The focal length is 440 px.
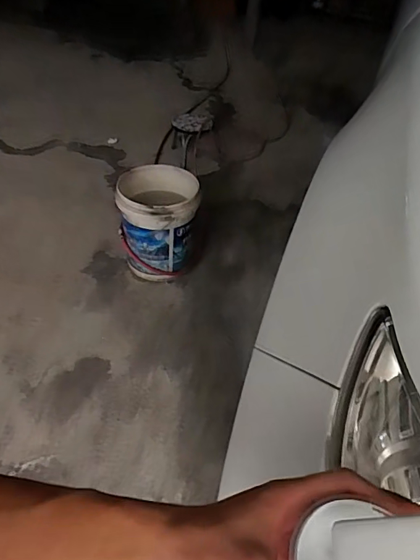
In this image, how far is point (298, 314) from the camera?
1.758ft

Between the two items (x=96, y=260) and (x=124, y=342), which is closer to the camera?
(x=124, y=342)

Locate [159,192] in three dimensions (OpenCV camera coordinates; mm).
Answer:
(-198, -340, 1722)

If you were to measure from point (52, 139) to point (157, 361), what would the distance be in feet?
5.205

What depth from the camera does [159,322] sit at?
1.669m

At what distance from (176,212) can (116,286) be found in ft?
1.368

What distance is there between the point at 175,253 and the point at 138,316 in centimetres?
27.7

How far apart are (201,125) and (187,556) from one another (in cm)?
217.7

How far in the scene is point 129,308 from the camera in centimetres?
170.0

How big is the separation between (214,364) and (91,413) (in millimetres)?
423

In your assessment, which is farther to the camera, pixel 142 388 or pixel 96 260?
pixel 96 260

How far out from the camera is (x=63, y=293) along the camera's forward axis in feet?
5.427

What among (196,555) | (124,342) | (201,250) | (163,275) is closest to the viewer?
(196,555)

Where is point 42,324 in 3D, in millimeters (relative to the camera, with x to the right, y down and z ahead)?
(-577, 153, 1528)

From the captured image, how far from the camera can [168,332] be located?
1640 mm

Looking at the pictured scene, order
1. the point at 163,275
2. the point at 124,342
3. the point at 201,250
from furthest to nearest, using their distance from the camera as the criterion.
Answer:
the point at 201,250 → the point at 163,275 → the point at 124,342

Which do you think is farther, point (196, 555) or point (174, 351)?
point (174, 351)

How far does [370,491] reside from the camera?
267mm

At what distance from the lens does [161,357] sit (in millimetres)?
1545

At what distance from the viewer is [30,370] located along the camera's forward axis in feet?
4.597

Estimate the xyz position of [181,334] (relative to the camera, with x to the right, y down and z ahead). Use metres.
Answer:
(-0.106, 0.201, 1.631)

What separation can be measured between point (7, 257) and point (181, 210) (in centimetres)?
71.4

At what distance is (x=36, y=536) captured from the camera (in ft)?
0.894
